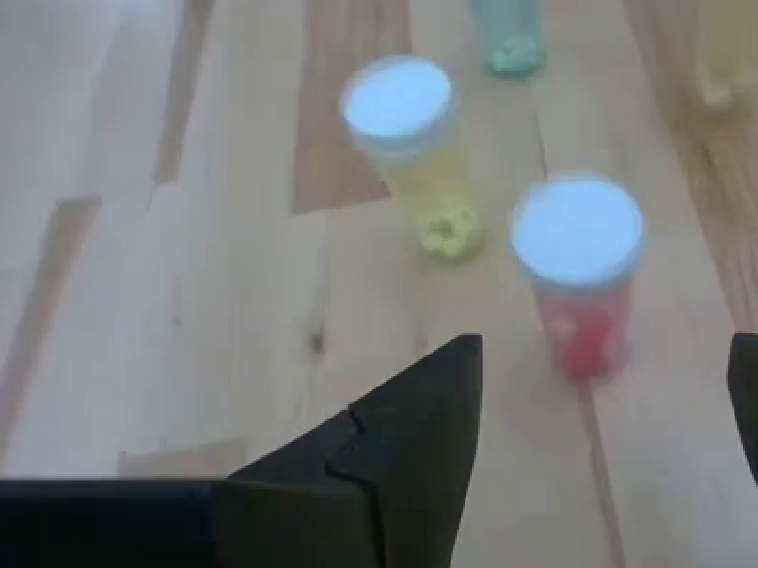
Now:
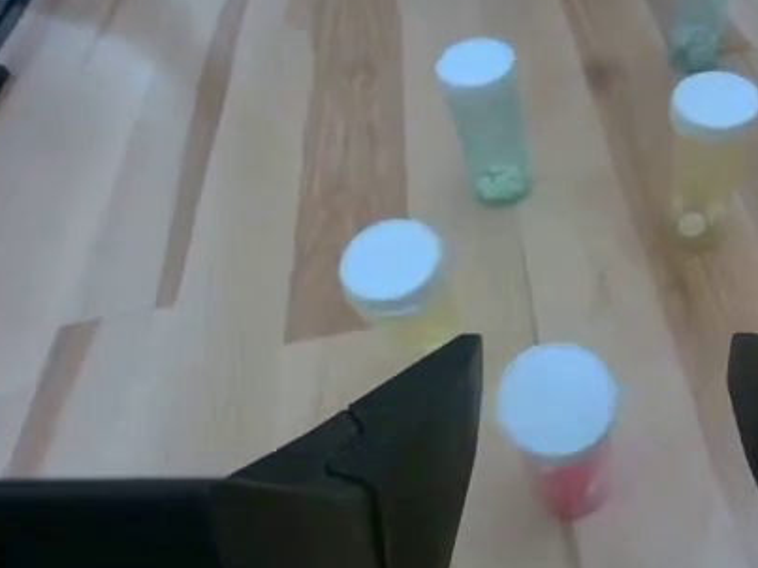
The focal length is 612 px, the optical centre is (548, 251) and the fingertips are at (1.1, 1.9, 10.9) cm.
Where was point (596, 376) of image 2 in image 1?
[623, 209]
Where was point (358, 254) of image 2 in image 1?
[365, 95]
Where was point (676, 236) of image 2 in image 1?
[700, 107]
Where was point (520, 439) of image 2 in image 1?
[534, 268]
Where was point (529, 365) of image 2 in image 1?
[549, 199]
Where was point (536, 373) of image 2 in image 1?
[557, 205]
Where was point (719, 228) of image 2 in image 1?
[746, 99]
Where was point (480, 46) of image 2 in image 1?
out of view
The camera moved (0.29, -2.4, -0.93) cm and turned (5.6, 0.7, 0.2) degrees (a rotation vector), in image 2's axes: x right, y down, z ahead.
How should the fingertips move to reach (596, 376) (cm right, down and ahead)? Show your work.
In image 1: (623, 209)
Lens distortion: small
Corrected for the turn = (623, 209) rotated by (-5.6, -0.7, -0.2) degrees = (615, 269)
Disparity in y = 269 - 376 = -107 px
Pixels from centre = 269 - 251 = 18 px
Depth = (focal length × move down - pixels from centre × move ahead) / disparity = (612 × (-2.4) - 18 × (-0.93)) / (-107) = (-1468.8 - (-16.74)) / (-107) = -1452.06 / (-107) = 13.6 cm
Right of the camera = (x - centre x) × depth / focal length = (596 - 548) × 13.6 / 612 = 1.1 cm
Down from the camera = (y - centre y) × depth / focal length = (376 - 251) × 13.6 / 612 = 2.8 cm
From the fingertips = (right, down, depth) - fingertips = (1.1, 2.8, 13.6) - (1.1, 1.9, 10.9) = (0.0, 0.9, 2.7) cm
Would closing now pinch that exact spot? no
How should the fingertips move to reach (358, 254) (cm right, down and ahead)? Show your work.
In image 1: (365, 95)
Lens distortion: small
Corrected for the turn = (365, 95) rotated by (-5.6, -0.7, -0.2) degrees = (360, 158)
Disparity in y = 158 - 254 = -96 px
Pixels from centre = 158 - 251 = -93 px
Depth = (focal length × move down - pixels from centre × move ahead) / disparity = (612 × (-2.4) - (-93) × (-0.93)) / (-96) = (-1468.8 - 86.49) / (-96) = -1555.29 / (-96) = 16.2 cm
Right of the camera = (x - centre x) × depth / focal length = (358 - 548) × 16.2 / 612 = -5.0 cm
Down from the camera = (y - centre y) × depth / focal length = (254 - 251) × 16.2 / 612 = 0.1 cm
From the fingertips = (right, down, depth) - fingertips = (-5.0, 0.1, 16.2) - (1.1, 1.9, 10.9) = (-6.1, -1.8, 5.3) cm
Would closing now pinch that exact spot? no
